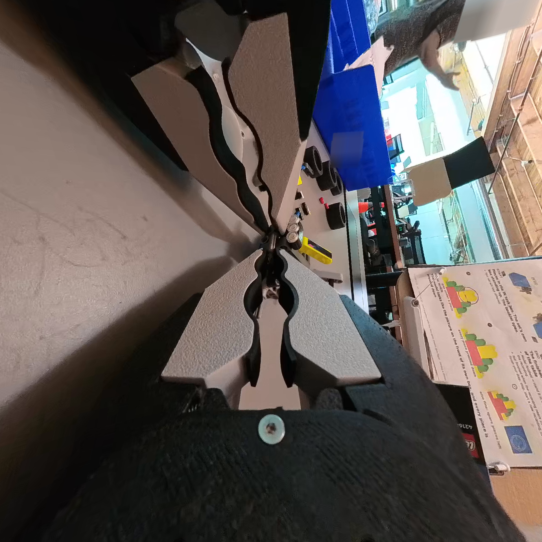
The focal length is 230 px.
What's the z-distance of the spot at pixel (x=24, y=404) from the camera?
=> around 7.0 centimetres
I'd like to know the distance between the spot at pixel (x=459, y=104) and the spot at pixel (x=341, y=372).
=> around 730.8 centimetres
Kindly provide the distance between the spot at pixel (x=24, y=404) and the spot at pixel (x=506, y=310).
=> around 54.0 centimetres
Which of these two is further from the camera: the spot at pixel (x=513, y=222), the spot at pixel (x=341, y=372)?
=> the spot at pixel (x=513, y=222)
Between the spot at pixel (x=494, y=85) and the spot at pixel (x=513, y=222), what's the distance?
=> around 275.9 centimetres
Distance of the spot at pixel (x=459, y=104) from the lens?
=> around 492.5 centimetres
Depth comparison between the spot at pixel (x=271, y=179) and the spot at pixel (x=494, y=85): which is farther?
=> the spot at pixel (x=494, y=85)
